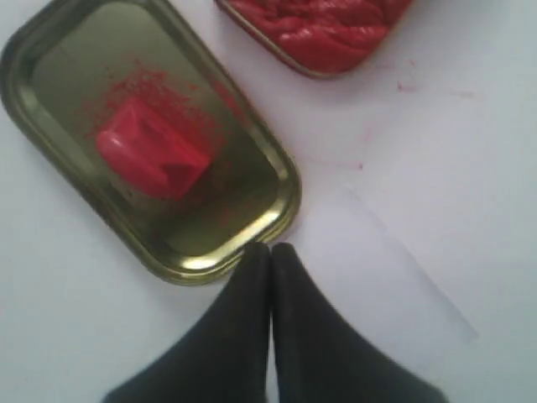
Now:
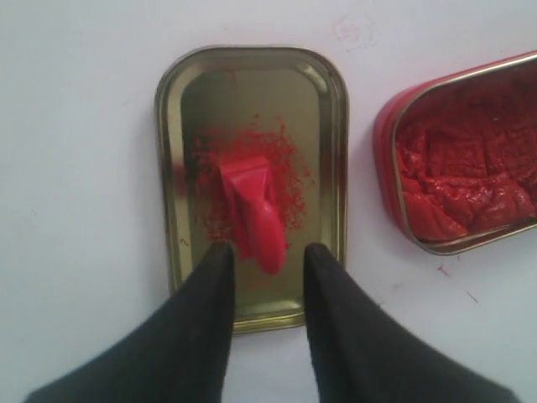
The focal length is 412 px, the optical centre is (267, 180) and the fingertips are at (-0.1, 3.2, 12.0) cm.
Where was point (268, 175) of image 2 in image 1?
[142, 110]
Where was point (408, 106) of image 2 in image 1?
out of view
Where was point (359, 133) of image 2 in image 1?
[208, 12]
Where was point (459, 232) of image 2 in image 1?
[378, 35]
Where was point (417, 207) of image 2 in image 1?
[311, 42]
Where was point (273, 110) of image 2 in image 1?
[117, 53]
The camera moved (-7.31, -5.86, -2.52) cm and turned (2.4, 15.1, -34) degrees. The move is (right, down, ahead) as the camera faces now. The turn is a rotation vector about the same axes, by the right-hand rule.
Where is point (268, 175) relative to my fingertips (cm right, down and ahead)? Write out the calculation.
In image 1: (142, 110)
Lens distortion: small
Corrected for the turn = (142, 110) rotated by (-2.4, -15.1, 34) degrees = (84, 24)
Disparity in x = 84 − 268 = -184 px
Pixels from centre = 84 − 267 = -183 px
Depth = (focal length × move right − pixels from centre × move ahead) ÷ disparity = (412 × (-7.31) − (-183) × (-2.52)) ÷ (-184) = (-3011.72 − 461.16) ÷ (-184) = -3472.88 ÷ (-184) = 18.9 cm
Right of the camera = (x − centre x) × depth ÷ focal length = (268 − 267) × 18.9 ÷ 412 = 0.0 cm
Down from the camera = (y − centre y) × depth ÷ focal length = (175 − 180) × 18.9 ÷ 412 = -0.2 cm
Offset = (right, down, depth) − fingertips = (0.0, -0.2, 18.9) − (-0.1, 3.2, 12.0) = (0.1, -3.4, 6.9) cm
Between the fingers? no
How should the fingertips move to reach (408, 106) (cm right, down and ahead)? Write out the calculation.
In image 1: out of view, so can't triangulate
Depth by eye ≈ 20.0 cm
Right of the camera = (x − centre x) × depth ÷ focal length = (408 − 267) × 20.0 ÷ 412 = 6.8 cm
Down from the camera = (y − centre y) × depth ÷ focal length = (106 − 180) × 20.0 ÷ 412 = -3.6 cm
Offset = (right, down, depth) − fingertips = (6.8, -3.6, 20.0) − (-0.1, 3.2, 12.0) = (6.9, -6.8, 8.0) cm
Between the fingers? no
